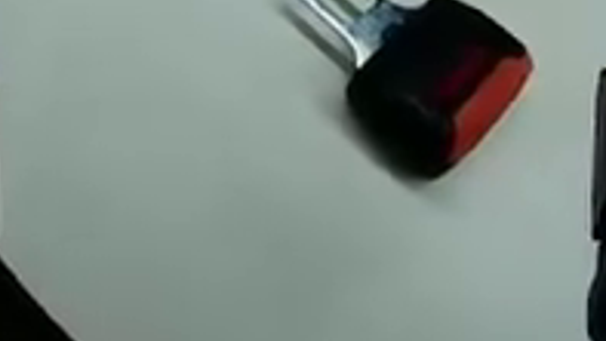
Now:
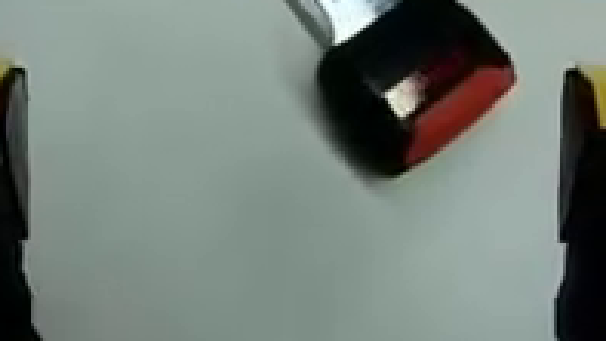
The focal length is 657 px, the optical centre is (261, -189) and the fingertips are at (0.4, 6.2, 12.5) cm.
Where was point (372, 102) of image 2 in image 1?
[404, 112]
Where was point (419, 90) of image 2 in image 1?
[449, 94]
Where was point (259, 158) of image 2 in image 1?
[294, 177]
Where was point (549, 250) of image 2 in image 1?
[583, 243]
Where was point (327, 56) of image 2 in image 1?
[353, 79]
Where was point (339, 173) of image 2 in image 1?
[380, 182]
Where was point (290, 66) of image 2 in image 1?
[320, 93]
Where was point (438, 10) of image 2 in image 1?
[451, 16]
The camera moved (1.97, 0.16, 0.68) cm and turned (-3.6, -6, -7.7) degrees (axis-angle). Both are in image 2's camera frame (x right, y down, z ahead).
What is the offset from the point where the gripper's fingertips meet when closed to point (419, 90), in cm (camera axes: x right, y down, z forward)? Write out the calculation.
Match in image 1: (449, 94)
Lens distortion: significant, but it mostly cancels in the depth
Without the rotation = (449, 94) rotated by (3.6, 6, 7.7) degrees = (482, 82)
Disparity in x = 482 − 419 = 63 px
Pixels from centre = 482 − 261 = 221 px
Depth = (focal length × move right − pixels from centre × move ahead) / disparity = (657 × 1.97 − 221 × 0.68) / 63 = (1294.29 − 150.28) / 63 = 1144.01 / 63 = 18.2 cm
Right of the camera ≈ 4.8 cm
Down from the camera ≈ 8.4 cm
Offset = (right, down, depth) − fingertips = (4.8, 8.4, 18.2) − (0.4, 6.2, 12.5) = (4.4, 2.2, 5.7) cm
Between the fingers? no
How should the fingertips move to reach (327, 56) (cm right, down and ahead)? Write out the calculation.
Match in image 1: (353, 79)
Lens distortion: significant, but it mostly cancels in the depth
Without the rotation = (353, 79) rotated by (3.6, 6, 7.7) degrees = (387, 51)
Disparity in x = 387 − 327 = 60 px
Pixels from centre = 387 − 261 = 126 px
Depth = (focal length × move right − pixels from centre × move ahead) / disparity = (657 × 1.97 − 126 × 0.68) / 60 = (1294.29 − 85.68) / 60 = 1208.61 / 60 = 20.1 cm
Right of the camera ≈ 2.1 cm
Down from the camera ≈ 7.9 cm
Offset = (right, down, depth) − fingertips = (2.1, 7.9, 20.1) − (0.4, 6.2, 12.5) = (1.7, 1.7, 7.6) cm
Between the fingers? no
